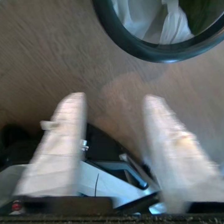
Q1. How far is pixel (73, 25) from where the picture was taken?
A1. Pixel (73, 25) sits about 535 millimeters away.

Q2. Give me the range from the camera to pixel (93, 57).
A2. I'd estimate 597 millimeters.

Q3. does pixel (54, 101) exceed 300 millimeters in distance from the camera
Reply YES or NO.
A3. YES.

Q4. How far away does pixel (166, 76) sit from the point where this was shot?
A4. Roughly 679 millimeters from the viewpoint.

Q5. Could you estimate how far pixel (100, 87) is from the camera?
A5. Depth: 656 millimeters.

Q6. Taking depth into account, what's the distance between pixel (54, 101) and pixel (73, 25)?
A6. Straight line: 246 millimeters.

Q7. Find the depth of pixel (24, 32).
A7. Roughly 518 millimeters.

